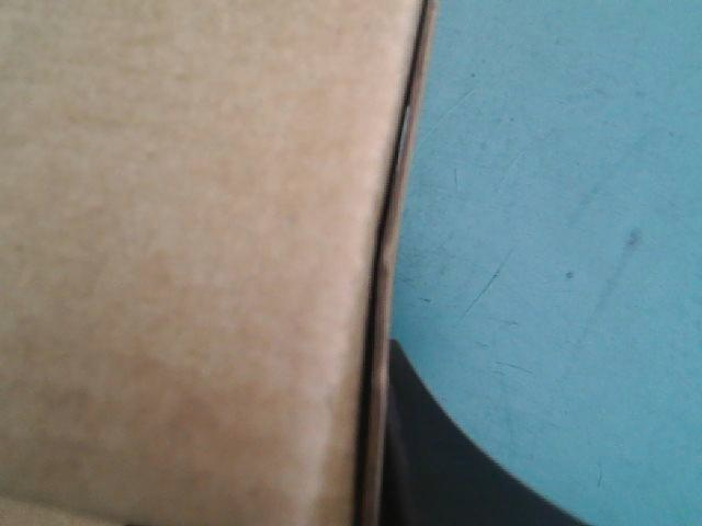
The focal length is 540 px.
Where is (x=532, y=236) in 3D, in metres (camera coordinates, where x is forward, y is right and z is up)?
(0.280, 0.094, 0.001)

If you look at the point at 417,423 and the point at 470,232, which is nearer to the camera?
the point at 417,423

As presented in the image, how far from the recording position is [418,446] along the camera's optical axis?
79 millimetres

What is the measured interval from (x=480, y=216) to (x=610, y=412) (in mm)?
117

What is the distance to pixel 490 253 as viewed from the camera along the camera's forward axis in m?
0.28

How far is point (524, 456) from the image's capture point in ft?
0.90

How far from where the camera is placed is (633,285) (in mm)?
278

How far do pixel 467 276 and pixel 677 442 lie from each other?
132 mm

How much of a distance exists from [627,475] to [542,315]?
8.9 centimetres

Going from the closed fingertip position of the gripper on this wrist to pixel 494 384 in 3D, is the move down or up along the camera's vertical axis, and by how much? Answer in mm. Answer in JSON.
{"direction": "down", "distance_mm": 42}

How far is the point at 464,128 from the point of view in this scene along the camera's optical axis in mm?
284

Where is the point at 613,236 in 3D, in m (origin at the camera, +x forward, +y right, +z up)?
(0.279, 0.135, 0.001)

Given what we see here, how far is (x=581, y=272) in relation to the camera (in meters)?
0.28

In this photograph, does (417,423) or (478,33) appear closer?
(417,423)

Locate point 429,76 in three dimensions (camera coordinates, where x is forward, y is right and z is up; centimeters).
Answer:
(28.6, 4.2, 8.5)

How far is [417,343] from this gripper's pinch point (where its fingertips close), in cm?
16.1

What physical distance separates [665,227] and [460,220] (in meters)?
0.10

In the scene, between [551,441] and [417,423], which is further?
[551,441]

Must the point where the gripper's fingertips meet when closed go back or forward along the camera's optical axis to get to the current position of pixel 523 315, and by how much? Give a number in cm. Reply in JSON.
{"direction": "forward", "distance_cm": 15.6}

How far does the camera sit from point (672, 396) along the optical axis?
27.4 cm

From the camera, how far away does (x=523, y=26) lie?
0.942 ft

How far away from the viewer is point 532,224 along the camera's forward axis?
0.28 meters

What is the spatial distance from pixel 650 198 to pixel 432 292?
0.398ft

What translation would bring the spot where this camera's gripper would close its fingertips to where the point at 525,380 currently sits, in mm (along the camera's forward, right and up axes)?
(154, 88, -41)

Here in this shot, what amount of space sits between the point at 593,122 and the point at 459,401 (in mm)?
160
